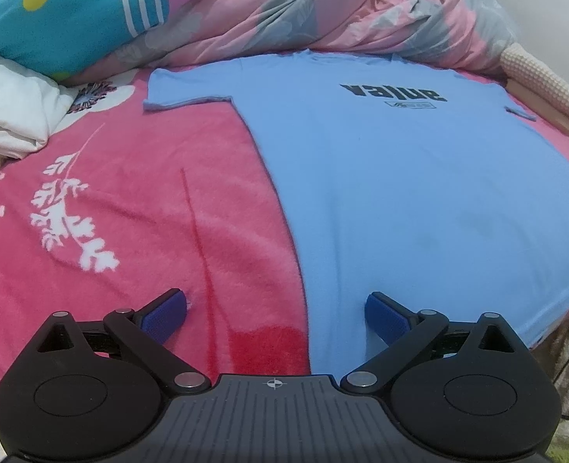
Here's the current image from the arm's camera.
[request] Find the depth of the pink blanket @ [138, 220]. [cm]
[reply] Approx. 17.6 centimetres.
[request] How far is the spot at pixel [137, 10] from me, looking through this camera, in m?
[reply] Approx. 0.317 metres.
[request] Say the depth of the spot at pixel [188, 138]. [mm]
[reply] Approx. 254 millimetres.
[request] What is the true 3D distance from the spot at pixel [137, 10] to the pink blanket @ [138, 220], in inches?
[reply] Approx. 15.3 inches.
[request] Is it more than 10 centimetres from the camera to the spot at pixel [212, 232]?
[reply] Yes.
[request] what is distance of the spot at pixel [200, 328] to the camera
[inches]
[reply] Approx. 5.3 inches.
